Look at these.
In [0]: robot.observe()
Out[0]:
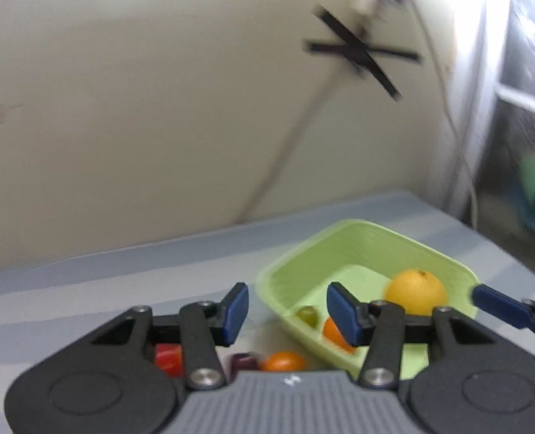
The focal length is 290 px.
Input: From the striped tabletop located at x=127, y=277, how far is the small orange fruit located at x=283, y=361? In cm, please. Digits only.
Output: 21.4
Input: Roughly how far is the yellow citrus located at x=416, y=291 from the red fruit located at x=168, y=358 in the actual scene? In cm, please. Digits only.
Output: 20.3
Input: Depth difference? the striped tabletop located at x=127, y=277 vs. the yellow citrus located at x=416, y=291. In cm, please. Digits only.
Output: 9.7
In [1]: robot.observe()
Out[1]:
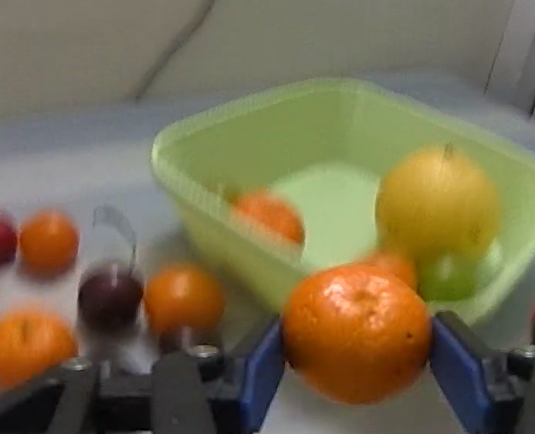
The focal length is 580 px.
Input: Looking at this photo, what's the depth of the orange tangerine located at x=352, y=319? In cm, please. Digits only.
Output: 12.5
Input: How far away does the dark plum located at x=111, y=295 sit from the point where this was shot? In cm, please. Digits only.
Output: 22.4
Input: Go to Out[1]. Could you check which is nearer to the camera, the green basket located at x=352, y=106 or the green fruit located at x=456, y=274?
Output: green fruit
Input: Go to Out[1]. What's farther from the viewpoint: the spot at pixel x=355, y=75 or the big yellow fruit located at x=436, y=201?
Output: spot at pixel x=355, y=75
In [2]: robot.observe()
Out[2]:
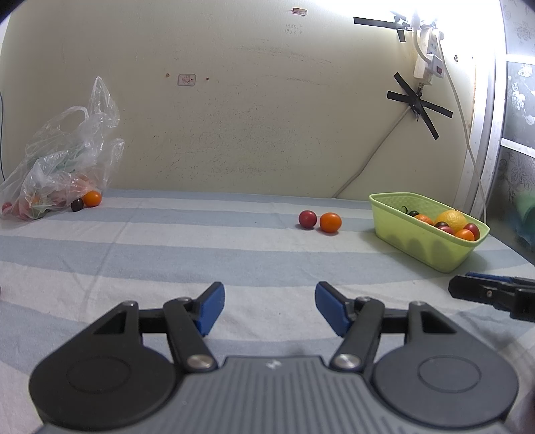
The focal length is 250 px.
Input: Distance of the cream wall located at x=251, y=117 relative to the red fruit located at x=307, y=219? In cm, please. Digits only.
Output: 23.2
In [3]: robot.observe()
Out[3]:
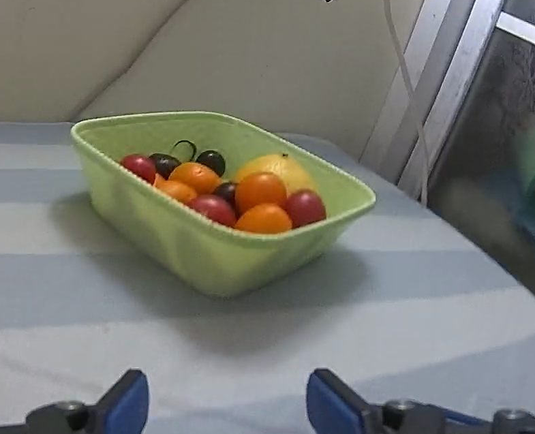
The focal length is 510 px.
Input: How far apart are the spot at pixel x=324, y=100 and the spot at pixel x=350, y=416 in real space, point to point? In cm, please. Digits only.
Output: 57.7
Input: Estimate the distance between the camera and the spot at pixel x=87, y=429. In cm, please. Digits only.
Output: 8.8
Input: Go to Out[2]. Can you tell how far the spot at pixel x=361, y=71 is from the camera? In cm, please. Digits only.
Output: 41.4
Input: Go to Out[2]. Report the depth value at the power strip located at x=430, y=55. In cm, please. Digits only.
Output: 34.7
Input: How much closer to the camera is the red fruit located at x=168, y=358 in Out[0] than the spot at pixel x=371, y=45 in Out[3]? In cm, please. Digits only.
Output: 44.7
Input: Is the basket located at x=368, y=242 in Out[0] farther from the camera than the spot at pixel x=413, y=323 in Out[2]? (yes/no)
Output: Yes
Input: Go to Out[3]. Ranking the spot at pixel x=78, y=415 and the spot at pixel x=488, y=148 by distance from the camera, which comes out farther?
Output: spot at pixel x=488, y=148
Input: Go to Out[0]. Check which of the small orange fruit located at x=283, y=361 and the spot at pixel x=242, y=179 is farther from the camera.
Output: spot at pixel x=242, y=179
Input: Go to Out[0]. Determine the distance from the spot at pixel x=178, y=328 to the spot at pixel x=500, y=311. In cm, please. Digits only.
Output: 19.9
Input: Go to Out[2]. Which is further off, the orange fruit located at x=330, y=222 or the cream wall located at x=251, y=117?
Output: cream wall
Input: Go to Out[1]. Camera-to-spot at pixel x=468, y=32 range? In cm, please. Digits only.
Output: 57.6
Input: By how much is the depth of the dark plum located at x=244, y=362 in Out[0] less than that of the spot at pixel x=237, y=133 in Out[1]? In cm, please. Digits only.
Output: 11.1
